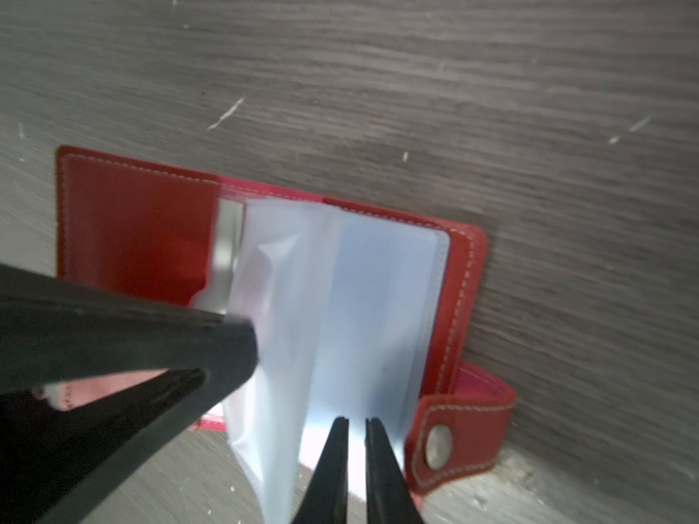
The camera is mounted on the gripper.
what sideways move puts the gripper in line with the card holder @ (139,228)? Answer in a sentence. To be in line with the card holder @ (139,228), the fingertips should slide 75 millimetres left.
tcp to the card holder @ (139,228) along the approach axis, how far
Answer in a sentence. The approach-axis offset between the TCP and the card holder @ (139,228) is 27 millimetres.
In this wrist-cam shot, should you move up or down to point straight at the card holder @ (139,228)? Answer in a sentence. For the jaws to point directly at the card holder @ (139,228), the camera frame direction is up.
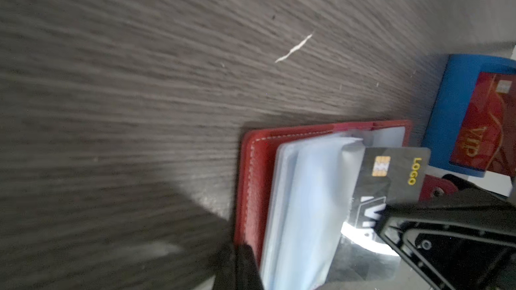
what sideways move puts the gripper in line with the blue stand @ (448,116)? Answer in a sentence. To be in line with the blue stand @ (448,116), the fingertips should slide 209 millimetres right.
tcp to the dark grey credit card @ (390,176) along the approach axis, how far
Answer in a sentence. The approach-axis offset between the TCP and the dark grey credit card @ (390,176) is 38 millimetres.
In this wrist-cam shot, should you move up or down to point straight at the dark grey credit card @ (390,176)? Answer in a sentence. For the jaws to point directly at the dark grey credit card @ (390,176), the camera frame direction is up.
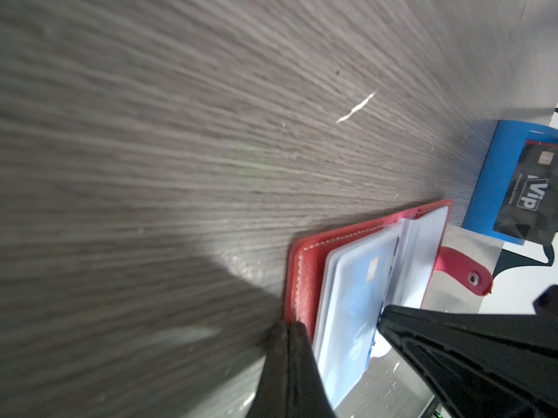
what sideways move puts the gripper in line with the small blue stand @ (490,190)? Answer in a sentence. To be in line with the small blue stand @ (490,190), the fingertips should slide 200 millimetres right.
tcp to the black VIP card @ (535,194) along the approach axis, how far
Answer in a sentence. The approach-axis offset between the TCP and the black VIP card @ (535,194) is 136 millimetres.
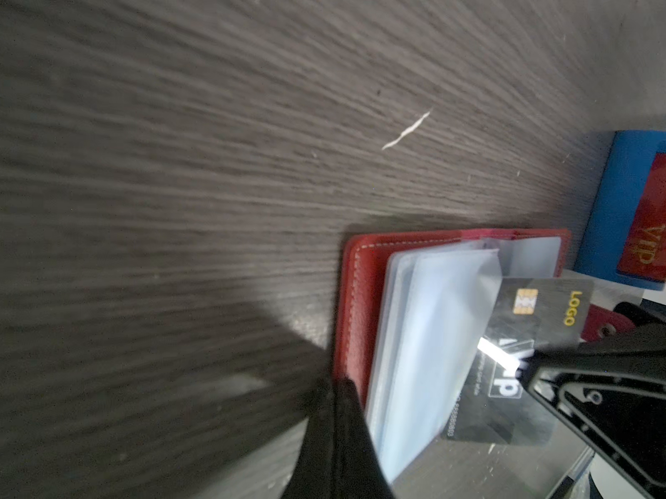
what sideways move puts the gripper in line with the blue stand @ (616,207)? Answer in a sentence. To be in line with the blue stand @ (616,207), the fingertips should slide 214 millimetres right.
tcp to the blue stand @ (616,207) along the approach axis, how far
Answer in a sentence. The approach-axis offset between the TCP and the blue stand @ (616,207) is 132 millimetres.
